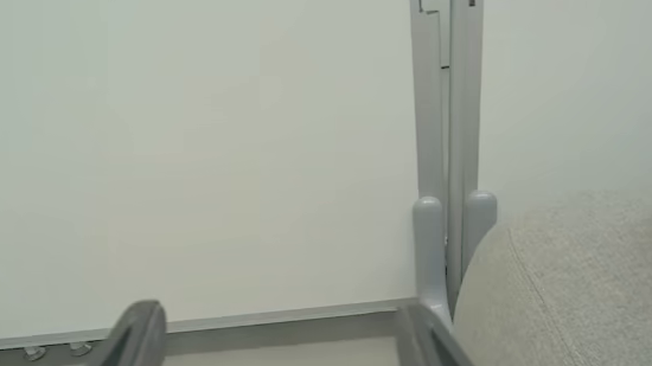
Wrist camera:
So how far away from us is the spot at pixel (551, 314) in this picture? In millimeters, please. About 388 mm.
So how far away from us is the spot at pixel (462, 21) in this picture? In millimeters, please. About 722 mm.
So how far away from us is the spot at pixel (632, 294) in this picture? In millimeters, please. About 366 mm.
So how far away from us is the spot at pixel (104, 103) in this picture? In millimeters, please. About 742 mm.
